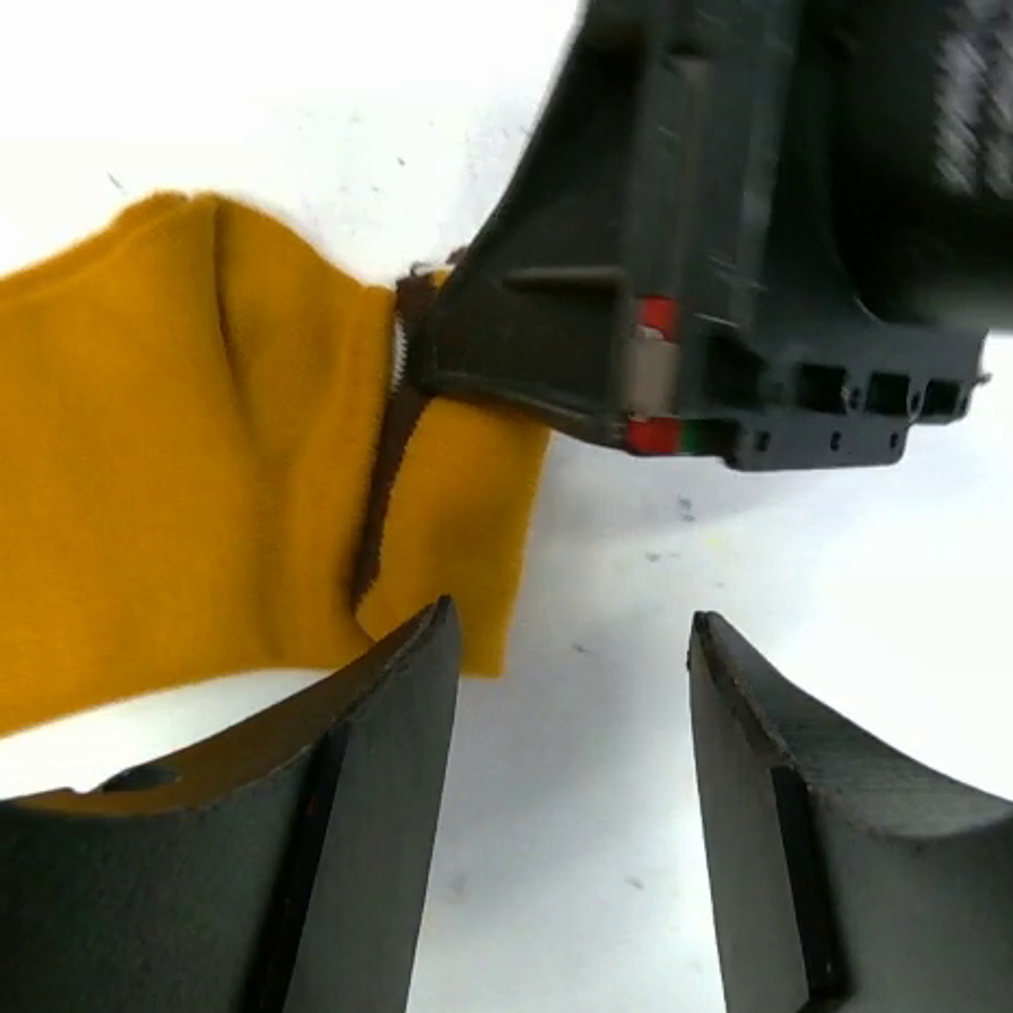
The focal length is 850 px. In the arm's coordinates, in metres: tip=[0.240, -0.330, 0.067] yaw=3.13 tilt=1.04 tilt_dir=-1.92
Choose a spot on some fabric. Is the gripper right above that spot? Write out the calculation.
Fabric: pixel (148, 411)
Where the gripper would land: (480, 618)
Error right in the picture: about -0.067 m
Error up in the picture: about 0.040 m
Picture right, in the arm's axes = (cos(yaw), sin(yaw)) = (cos(3.13), sin(3.13)) = (-1.000, 0.012)
Picture up, in the arm's axes = (-sin(yaw), cos(yaw)) = (-0.012, -1.000)
Move = error right * picture right + error up * picture up = -0.067 * (-1.000, 0.012) + 0.040 * (-0.012, -1.000) = (0.067, -0.041) m
New position = tip + move = (0.240, -0.330) + (0.067, -0.041) = (0.307, -0.371) m
Distance to move = sqrt(0.067^2 + (-0.041)^2) = 0.079 m
Lined up (within 0.02 m)? 0.079 >= 0.02, so no
